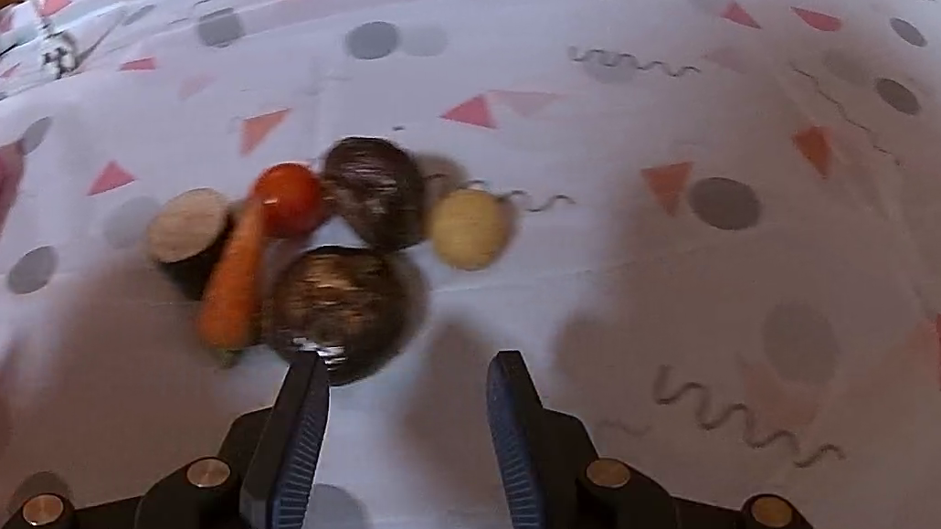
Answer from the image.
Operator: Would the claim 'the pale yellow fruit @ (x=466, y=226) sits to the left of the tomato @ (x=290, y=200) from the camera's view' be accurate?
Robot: no
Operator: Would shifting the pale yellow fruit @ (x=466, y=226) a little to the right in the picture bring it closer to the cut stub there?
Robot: no
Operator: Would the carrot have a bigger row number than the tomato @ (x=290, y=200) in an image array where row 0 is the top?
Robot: yes
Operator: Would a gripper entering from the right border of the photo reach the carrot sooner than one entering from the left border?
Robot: no
